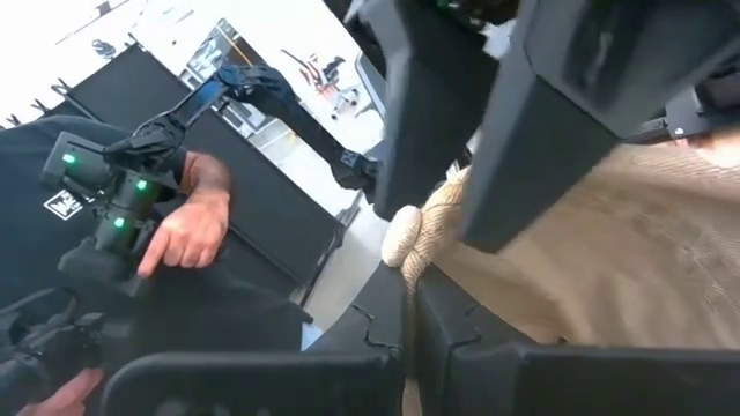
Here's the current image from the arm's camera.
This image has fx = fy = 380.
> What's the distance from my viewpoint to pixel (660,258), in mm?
151 millimetres
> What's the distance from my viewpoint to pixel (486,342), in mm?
61 millimetres
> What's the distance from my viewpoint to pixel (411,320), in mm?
87 millimetres
